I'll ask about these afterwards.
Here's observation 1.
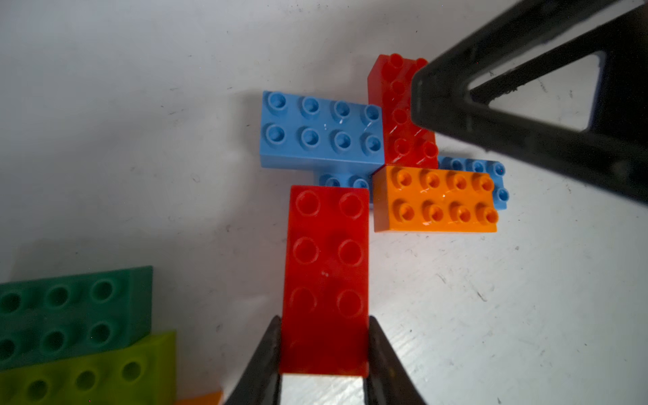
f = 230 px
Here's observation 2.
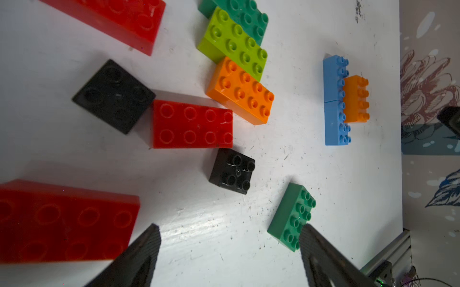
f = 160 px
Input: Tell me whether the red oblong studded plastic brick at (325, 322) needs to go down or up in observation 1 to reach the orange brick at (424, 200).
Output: Up.
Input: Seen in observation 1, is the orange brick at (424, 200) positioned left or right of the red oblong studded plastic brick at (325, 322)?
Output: Right.
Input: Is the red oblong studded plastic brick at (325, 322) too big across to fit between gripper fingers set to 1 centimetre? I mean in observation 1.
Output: Yes.
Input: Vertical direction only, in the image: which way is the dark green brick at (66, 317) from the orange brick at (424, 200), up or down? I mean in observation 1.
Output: Down.
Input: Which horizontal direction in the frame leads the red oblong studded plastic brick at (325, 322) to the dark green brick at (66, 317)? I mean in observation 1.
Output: Left.
